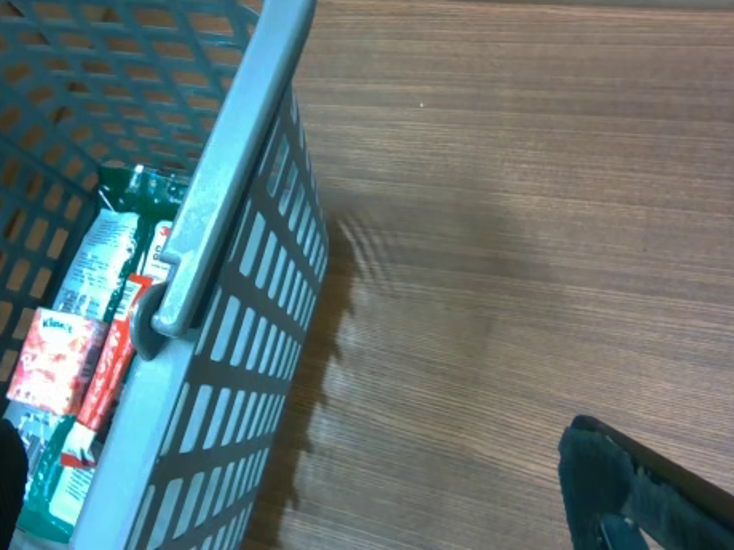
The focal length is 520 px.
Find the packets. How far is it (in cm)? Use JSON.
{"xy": [80, 359], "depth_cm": 38.8}
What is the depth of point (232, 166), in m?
0.145
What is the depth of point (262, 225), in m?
0.205
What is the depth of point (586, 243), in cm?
38.0
